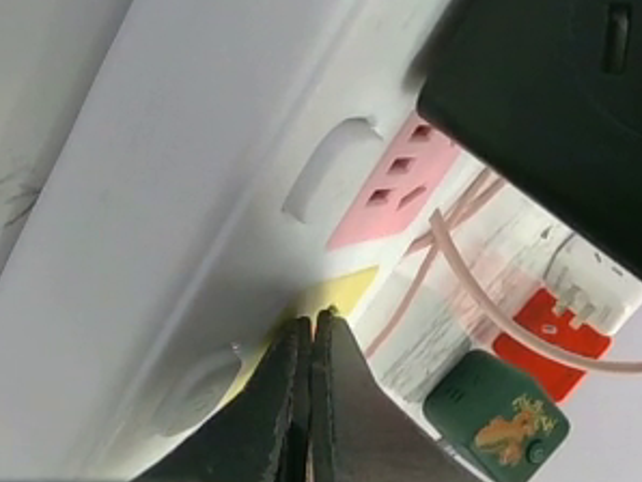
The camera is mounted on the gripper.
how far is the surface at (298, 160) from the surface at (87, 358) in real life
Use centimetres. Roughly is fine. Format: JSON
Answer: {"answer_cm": 4}
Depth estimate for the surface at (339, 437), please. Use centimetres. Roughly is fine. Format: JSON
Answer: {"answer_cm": 9}
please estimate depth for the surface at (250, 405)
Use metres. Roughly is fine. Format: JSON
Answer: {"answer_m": 0.10}
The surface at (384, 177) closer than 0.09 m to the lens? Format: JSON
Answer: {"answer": false}
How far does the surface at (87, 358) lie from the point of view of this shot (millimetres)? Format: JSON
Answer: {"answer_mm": 123}
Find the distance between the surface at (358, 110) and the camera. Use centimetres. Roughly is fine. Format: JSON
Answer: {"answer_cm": 12}
